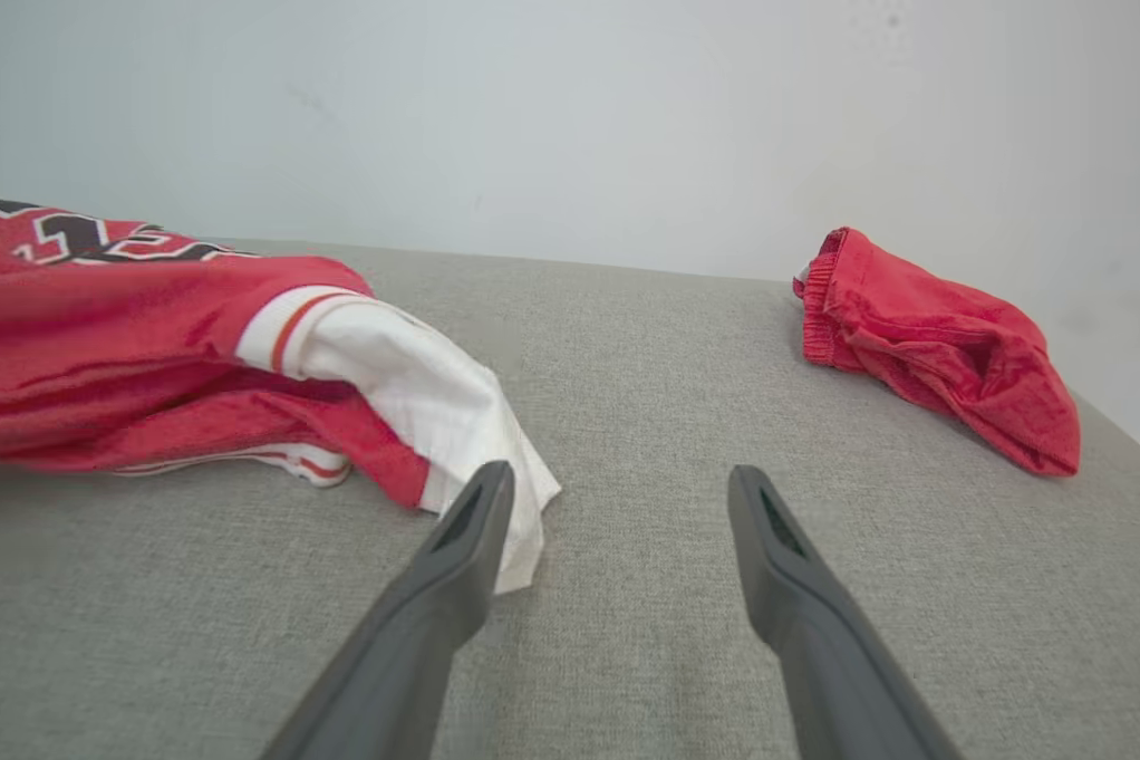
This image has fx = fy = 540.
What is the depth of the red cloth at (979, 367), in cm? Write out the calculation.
Physical size ~ 14.7 cm
Opposite edges: (807, 281), (1076, 415)
Apparent size = sqrt((1076 - 807)**2 + (415 - 281)**2) = 301 px
Depth = focal length * physical size / apparent size = 540 * 14.7 / 301 = 26.4 cm
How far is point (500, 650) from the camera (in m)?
0.162
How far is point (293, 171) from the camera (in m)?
0.555
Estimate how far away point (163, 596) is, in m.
0.161
